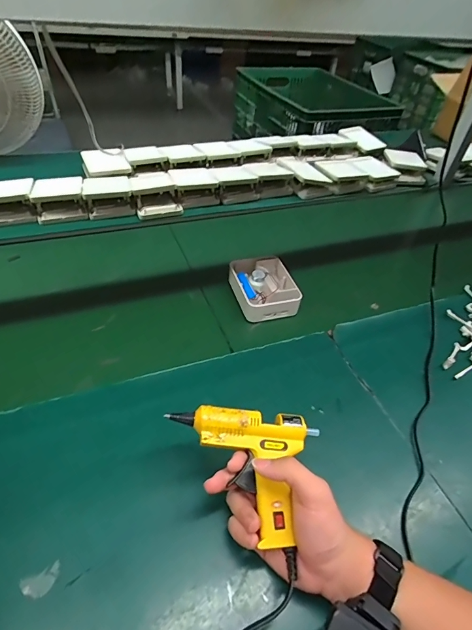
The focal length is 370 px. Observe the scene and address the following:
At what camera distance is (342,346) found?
0.585 meters

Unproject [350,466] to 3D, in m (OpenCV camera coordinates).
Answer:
(0.140, 0.186, 0.456)

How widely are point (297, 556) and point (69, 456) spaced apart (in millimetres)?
269

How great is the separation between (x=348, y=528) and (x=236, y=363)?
267mm

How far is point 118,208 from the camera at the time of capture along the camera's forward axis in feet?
2.660

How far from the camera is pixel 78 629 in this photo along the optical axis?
0.332m

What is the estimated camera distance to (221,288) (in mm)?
683

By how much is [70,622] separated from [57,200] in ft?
2.357

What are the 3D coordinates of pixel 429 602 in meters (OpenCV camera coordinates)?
(0.166, 0.246, 0.318)

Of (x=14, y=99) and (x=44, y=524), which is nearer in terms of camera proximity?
(x=44, y=524)

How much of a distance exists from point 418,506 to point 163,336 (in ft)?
1.362

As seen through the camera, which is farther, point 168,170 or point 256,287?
point 168,170

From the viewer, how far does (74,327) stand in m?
0.596

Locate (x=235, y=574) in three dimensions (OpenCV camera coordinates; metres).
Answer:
(0.000, 0.258, 0.369)

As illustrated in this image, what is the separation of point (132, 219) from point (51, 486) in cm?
56.7

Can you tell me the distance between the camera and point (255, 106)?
159.9 cm

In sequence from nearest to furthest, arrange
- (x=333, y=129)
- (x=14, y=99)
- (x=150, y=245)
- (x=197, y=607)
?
(x=197, y=607), (x=150, y=245), (x=14, y=99), (x=333, y=129)

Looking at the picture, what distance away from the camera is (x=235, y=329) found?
0.615 m

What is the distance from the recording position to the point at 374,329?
0.601m

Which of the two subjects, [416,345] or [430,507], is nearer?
[430,507]

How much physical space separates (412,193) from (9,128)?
42.54 inches

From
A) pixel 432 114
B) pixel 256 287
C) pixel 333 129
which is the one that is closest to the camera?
pixel 256 287

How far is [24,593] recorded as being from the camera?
13.45 inches
